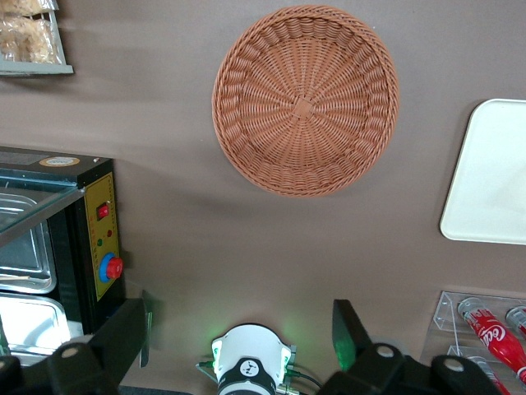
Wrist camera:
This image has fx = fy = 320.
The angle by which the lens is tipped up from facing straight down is 21°.
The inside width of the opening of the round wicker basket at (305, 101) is 274 millimeters.
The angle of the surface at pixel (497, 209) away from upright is 90°.
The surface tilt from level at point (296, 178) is 50°.
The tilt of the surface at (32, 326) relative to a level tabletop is 2°.
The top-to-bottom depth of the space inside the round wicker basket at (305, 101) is 45 millimeters.
